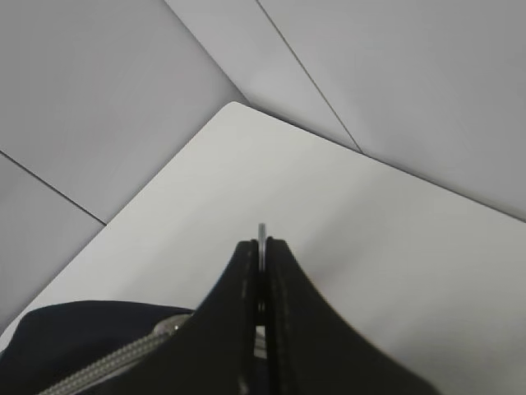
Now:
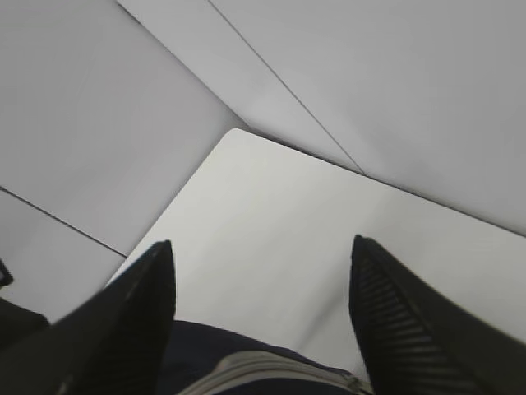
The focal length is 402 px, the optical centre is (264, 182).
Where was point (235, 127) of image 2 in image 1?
[233, 101]
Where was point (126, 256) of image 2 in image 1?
[105, 223]
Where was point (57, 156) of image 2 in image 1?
[43, 111]
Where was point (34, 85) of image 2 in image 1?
[24, 33]
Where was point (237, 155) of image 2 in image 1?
[231, 129]
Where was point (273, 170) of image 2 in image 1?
[266, 145]
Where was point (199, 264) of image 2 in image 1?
[179, 236]
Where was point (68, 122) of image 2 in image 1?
[57, 76]
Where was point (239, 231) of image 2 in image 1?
[224, 205]
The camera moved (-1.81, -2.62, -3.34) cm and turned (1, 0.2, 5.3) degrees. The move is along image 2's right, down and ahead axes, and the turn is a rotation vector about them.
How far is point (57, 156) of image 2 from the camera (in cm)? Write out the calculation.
In image 1: (43, 111)
Lens distortion: small
Corrected for the turn = (43, 111) rotated by (-1, -0.2, -5.3) degrees = (36, 139)
Shift in x = 36 − 57 = -21 px
Pixels from centre = 36 − 264 = -228 px
Depth = (focal length × move right − pixels from centre × move ahead) / shift = (402 × (-1.81) − (-228) × (-3.34)) / (-21) = (-727.62 − 761.52) / (-21) = -1489.14 / (-21) = 70.9 cm
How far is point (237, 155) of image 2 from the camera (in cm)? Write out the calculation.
In image 1: (231, 129)
Lens distortion: small
Corrected for the turn = (231, 129) rotated by (-1, -0.2, -5.3) degrees = (225, 139)
Shift in y = 139 − 155 = -16 px
Pixels from centre = 139 − 182 = -43 px
Depth = (focal length × move down − pixels from centre × move ahead) / shift = (402 × (-2.62) − (-43) × (-3.34)) / (-16) = (-1053.24 − 143.62) / (-16) = -1196.86 / (-16) = 74.8 cm
